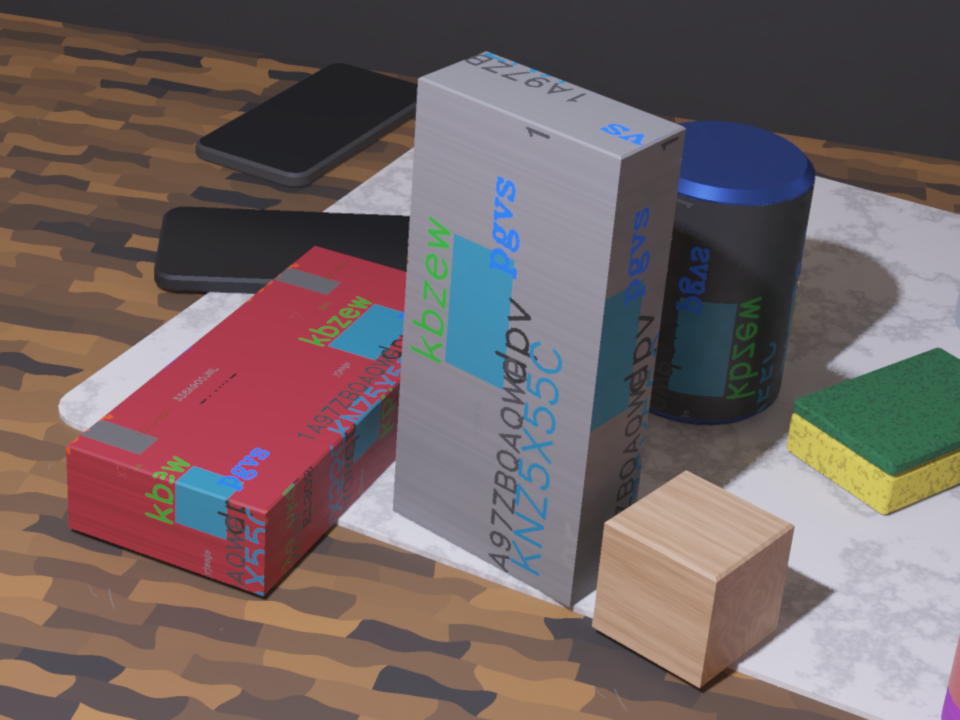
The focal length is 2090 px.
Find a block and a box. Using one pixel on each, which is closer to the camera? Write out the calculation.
Block: at (692, 577), depth ≈ 70.9 cm
Box: at (253, 428), depth ≈ 78.1 cm
Depths: 70.9 < 78.1
Closer to the camera: block
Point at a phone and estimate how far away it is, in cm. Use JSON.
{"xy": [311, 125], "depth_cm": 109.7}
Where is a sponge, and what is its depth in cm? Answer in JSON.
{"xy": [885, 431], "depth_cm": 83.5}
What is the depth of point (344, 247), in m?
0.97
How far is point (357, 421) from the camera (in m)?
0.79
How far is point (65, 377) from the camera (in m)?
0.88
